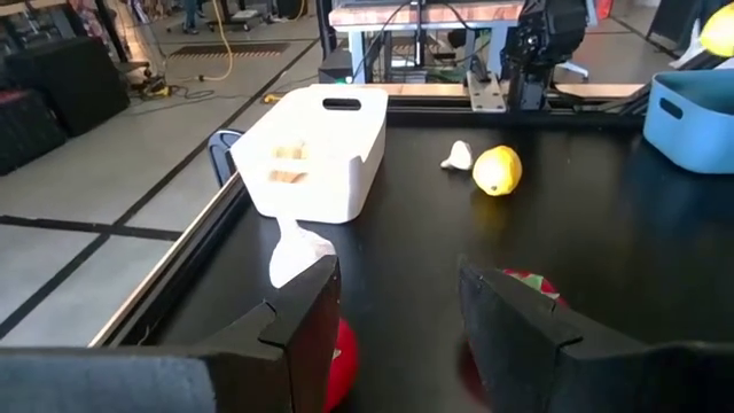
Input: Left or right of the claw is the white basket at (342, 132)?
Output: With the gripper as reference, the white basket sits to the left.
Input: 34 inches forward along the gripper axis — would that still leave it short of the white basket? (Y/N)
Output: N
